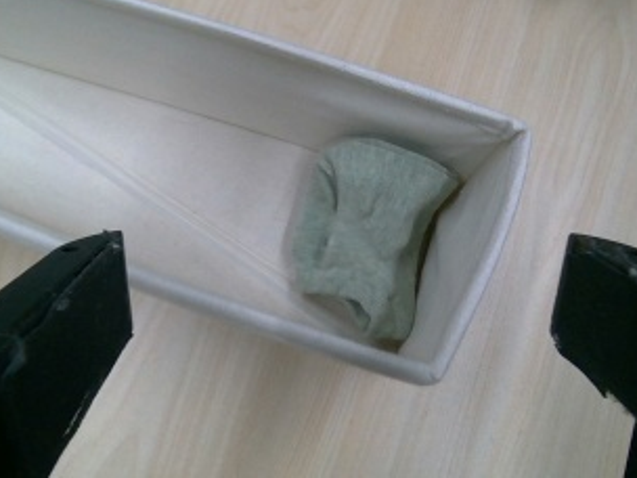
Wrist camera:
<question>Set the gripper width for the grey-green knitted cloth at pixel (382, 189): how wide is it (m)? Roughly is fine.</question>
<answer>0.06 m wide.</answer>
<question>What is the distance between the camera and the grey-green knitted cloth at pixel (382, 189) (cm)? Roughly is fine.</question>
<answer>Roughly 20 cm.</answer>
